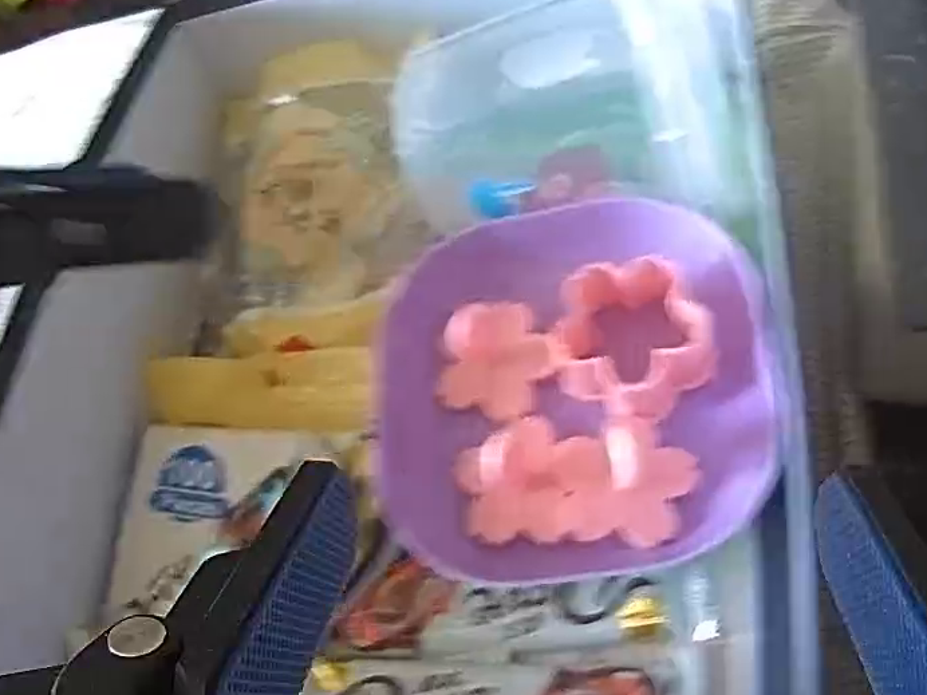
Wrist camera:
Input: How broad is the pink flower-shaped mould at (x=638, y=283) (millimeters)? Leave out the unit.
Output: 52
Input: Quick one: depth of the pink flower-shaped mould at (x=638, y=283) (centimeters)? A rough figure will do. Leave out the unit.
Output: 27
